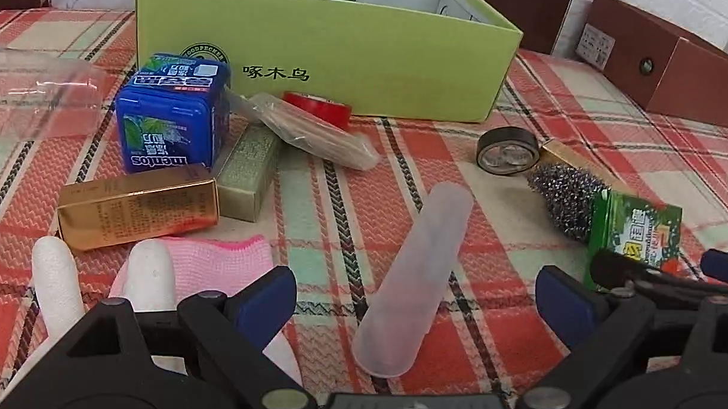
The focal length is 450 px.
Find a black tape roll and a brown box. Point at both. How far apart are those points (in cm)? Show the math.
Black tape roll: at (509, 148), depth ≈ 30.8 cm
Brown box: at (678, 76), depth ≈ 49.7 cm
Gap in the image plane ≈ 29.4 cm
Depth gap = 49.7 - 30.8 = 18.9 cm
Straight-line distance = √(gap in the image plane² + depth gap²) = √(29.4² + 18.9²) = 35.0 cm
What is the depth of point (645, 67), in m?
0.51
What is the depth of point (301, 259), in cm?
20.4
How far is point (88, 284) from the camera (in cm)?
15.3
